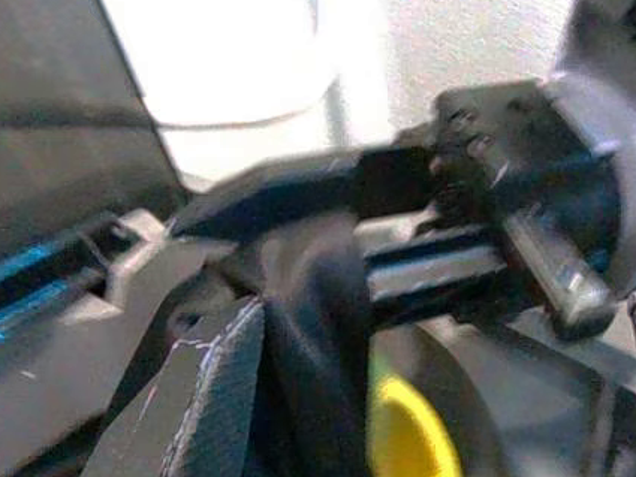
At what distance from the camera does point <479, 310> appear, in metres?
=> 0.153
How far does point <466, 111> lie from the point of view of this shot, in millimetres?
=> 154
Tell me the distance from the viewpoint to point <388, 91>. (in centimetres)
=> 66.6
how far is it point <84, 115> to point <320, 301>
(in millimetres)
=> 236
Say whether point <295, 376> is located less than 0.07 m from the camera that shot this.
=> no
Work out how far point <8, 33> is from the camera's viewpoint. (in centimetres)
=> 28.2
